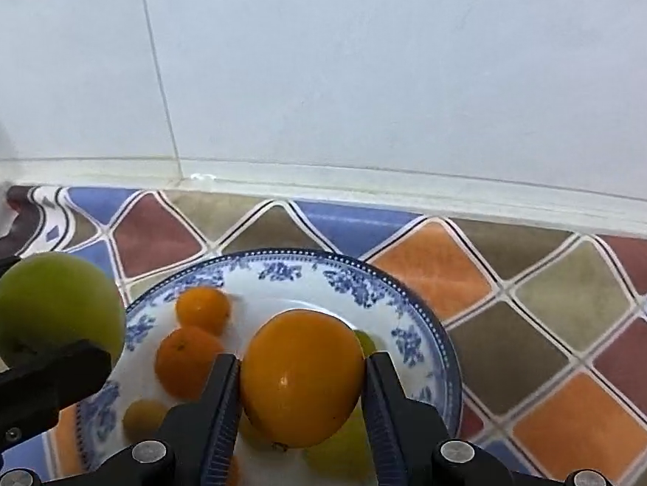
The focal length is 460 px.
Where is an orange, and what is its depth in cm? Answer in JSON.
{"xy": [301, 378], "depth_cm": 10.5}
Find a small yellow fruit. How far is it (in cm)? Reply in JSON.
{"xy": [146, 416], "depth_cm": 21.9}
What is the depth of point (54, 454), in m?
0.220
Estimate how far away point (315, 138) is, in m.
0.318
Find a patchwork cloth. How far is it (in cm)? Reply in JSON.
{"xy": [628, 371], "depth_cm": 23.0}
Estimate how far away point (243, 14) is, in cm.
27.1
